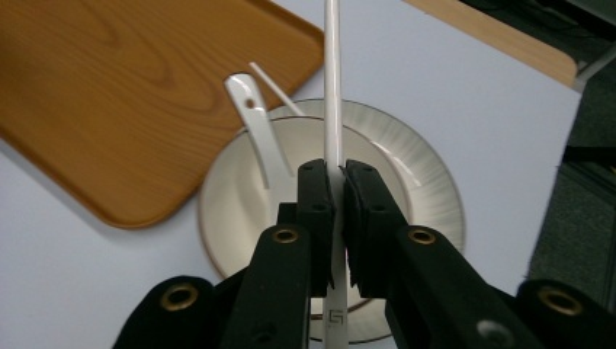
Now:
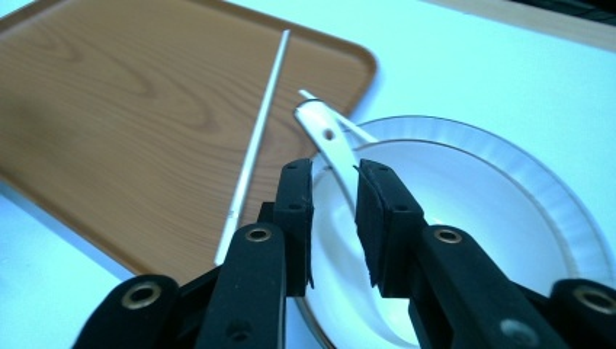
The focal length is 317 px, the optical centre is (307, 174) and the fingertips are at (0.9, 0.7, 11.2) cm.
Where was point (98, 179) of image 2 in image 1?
[57, 118]
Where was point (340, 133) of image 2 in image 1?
[262, 103]
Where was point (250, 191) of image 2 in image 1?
[198, 147]
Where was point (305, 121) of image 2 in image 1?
[233, 89]
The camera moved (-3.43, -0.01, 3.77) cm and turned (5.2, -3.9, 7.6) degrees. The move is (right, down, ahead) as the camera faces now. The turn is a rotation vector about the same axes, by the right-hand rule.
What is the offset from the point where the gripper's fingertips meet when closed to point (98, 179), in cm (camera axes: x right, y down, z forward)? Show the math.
In image 1: (57, 118)
Lens distortion: small, but the shift is too small to rely on once the turn is undone
Depth by eye ≈ 23.4 cm
Right of the camera ≈ -15.6 cm
Down from the camera ≈ 0.4 cm
Offset = (right, down, depth) - fingertips = (-15.6, 0.4, 23.4) - (0.9, 0.7, 11.2) = (-16.5, -0.3, 12.2) cm
Between the fingers? no
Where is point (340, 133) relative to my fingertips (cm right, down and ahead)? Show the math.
In image 1: (262, 103)
Lens distortion: small
With the camera's turn undone = (262, 103) rotated by (-5.2, 3.9, -7.6) degrees = (277, 138)
Shift in x = 277 - 340 = -63 px
Pixels from centre = 277 - 307 = -30 px
Depth = (focal length * move right - pixels from centre * move ahead) / shift = (317 * (-3.43) - (-30) * 3.77) / (-63) = (-1087.31 - (-113.1)) / (-63) = -974.21 / (-63) = 15.5 cm
Right of the camera = (x - centre x) * depth / focal length = (340 - 307) * 15.5 / 317 = 1.6 cm
Down from the camera = (y - centre y) * depth / focal length = (133 - 174) * 15.5 / 317 = -2.0 cm
Offset = (right, down, depth) - fingertips = (1.6, -2.0, 15.5) - (0.9, 0.7, 11.2) = (0.7, -2.7, 4.3) cm
Between the fingers? no
